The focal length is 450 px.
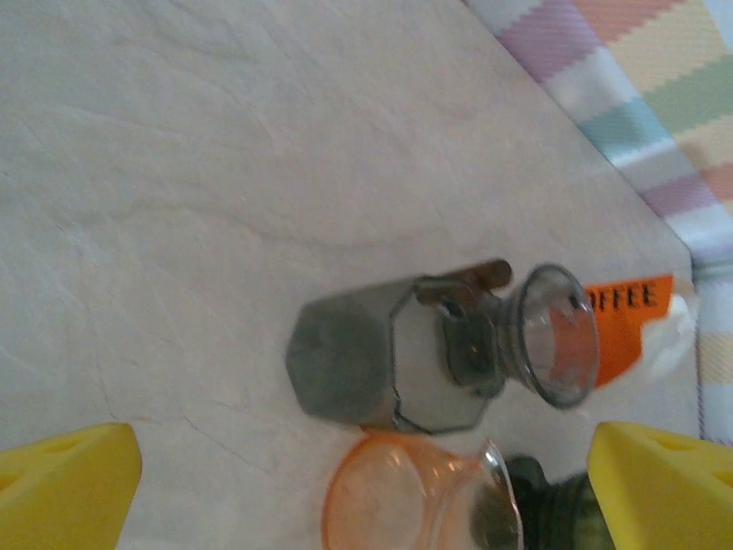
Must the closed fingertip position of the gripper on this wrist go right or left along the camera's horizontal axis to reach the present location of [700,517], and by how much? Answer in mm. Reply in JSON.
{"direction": "right", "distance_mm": 48}

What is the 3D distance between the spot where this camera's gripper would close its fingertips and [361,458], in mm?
225

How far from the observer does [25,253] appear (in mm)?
209

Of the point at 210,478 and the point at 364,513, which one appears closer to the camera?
the point at 210,478

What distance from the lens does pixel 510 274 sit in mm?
279

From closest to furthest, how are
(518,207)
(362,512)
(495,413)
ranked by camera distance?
(362,512), (495,413), (518,207)

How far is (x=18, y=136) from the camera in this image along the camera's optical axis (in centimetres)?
21.5

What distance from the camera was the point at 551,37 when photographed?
1.626 feet

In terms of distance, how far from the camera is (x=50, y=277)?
0.700ft

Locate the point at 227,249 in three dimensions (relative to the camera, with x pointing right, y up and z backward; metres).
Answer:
(-0.080, 0.016, -0.270)

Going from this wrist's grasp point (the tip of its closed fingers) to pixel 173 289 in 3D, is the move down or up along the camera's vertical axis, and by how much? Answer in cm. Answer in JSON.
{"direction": "up", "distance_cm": 2.8}

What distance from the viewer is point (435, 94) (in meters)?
0.419

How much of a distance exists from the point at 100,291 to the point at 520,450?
0.361 metres

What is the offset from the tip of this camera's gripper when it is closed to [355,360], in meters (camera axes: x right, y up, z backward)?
(-0.003, -0.007, -0.132)

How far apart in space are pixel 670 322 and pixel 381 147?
0.302 m

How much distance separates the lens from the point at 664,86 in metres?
0.517

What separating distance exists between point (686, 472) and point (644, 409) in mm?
607

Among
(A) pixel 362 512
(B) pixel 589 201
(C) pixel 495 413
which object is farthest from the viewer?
(B) pixel 589 201

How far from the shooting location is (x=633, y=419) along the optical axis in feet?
1.792

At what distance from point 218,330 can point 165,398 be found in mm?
45

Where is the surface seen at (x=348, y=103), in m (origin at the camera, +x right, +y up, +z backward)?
(-0.009, 0.135, -0.350)

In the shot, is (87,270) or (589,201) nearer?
(87,270)

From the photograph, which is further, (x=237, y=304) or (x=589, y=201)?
(x=589, y=201)

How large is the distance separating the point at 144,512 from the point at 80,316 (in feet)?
0.333

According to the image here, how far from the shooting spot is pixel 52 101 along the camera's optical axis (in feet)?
0.743

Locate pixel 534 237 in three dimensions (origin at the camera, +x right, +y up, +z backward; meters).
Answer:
(0.186, 0.041, -0.479)

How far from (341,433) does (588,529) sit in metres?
0.176
